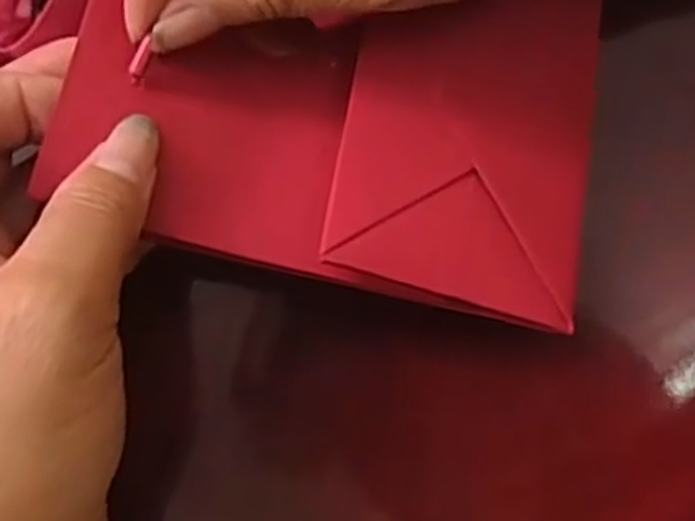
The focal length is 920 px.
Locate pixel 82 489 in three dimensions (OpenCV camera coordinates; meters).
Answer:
(-0.049, 0.042, 0.176)

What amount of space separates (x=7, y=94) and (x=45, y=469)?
3.50 inches

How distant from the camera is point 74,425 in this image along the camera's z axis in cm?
17.2

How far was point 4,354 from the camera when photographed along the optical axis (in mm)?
166

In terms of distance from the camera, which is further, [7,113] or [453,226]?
[453,226]

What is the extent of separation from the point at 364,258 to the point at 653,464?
105 millimetres

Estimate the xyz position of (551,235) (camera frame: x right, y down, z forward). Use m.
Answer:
(0.053, -0.007, 0.241)

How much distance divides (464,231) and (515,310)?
2.3cm

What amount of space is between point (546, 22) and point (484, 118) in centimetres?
3.2

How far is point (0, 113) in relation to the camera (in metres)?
0.207

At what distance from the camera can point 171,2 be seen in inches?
8.28

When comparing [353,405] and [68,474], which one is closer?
[68,474]

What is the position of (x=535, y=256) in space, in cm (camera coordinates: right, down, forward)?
(4.8, -0.2, 23.8)

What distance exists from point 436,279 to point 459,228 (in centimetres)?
1.5

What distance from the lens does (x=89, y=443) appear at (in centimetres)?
17.6

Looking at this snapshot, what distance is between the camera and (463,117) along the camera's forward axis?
237 mm

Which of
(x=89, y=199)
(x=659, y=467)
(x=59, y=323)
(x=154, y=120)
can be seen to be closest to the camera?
(x=59, y=323)

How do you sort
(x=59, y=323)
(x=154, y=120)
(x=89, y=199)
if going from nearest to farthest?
(x=59, y=323)
(x=89, y=199)
(x=154, y=120)

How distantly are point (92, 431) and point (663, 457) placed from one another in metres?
0.161

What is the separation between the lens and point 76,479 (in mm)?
174

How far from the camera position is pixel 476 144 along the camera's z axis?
0.780ft

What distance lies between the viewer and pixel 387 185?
0.229 meters
